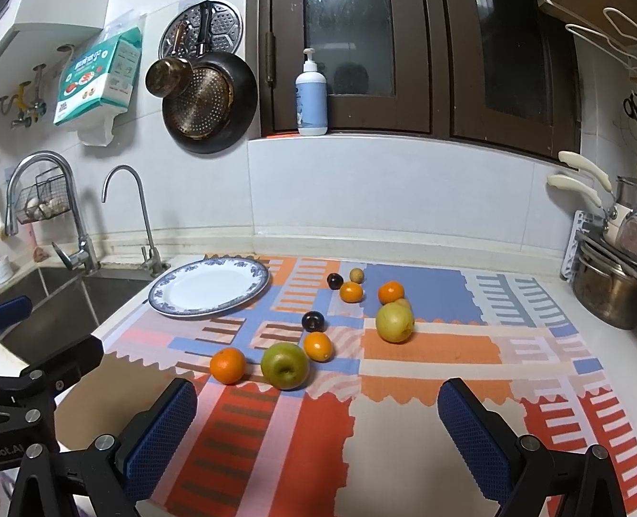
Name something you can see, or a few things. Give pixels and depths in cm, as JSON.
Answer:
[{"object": "yellow pear", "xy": [394, 322], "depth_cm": 33.7}, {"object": "soap bottle", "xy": [312, 96], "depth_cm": 51.0}, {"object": "green apple", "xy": [285, 365], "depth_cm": 27.1}, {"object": "empty blue-rimmed white plate", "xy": [208, 287], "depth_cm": 49.5}]

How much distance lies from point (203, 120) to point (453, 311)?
1.878ft

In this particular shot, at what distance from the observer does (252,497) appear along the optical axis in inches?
6.64

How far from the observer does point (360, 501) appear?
0.545 feet

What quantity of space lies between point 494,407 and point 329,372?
18.9 cm

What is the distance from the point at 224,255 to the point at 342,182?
0.960 ft

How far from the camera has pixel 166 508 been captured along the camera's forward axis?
147mm

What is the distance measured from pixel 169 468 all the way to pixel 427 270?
522mm

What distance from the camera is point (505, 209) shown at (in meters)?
0.515

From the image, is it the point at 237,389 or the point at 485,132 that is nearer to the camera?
the point at 237,389

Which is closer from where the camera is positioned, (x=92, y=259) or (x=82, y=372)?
(x=82, y=372)

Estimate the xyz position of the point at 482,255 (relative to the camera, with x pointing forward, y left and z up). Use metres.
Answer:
(0.547, -0.341, 0.014)

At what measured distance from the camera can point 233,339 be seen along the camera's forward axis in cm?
36.6

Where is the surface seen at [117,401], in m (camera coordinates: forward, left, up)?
(0.249, 0.233, -0.156)

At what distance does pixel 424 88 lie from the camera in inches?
20.28

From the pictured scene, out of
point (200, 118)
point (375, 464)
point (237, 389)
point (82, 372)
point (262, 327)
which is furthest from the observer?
point (200, 118)

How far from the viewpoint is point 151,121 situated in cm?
56.3

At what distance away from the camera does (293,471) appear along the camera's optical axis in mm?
194
